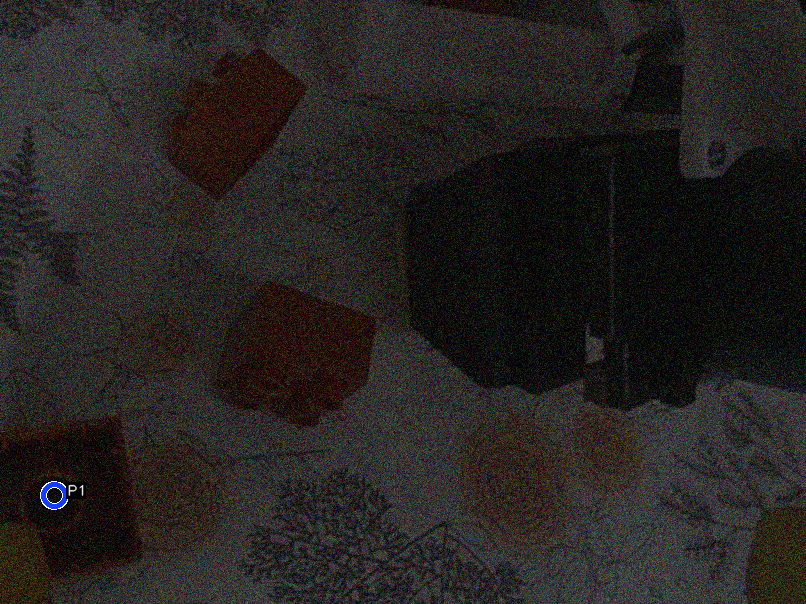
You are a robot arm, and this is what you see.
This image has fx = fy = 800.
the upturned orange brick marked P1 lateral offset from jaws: 7.2 cm left
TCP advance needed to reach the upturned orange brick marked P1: 6.0 cm
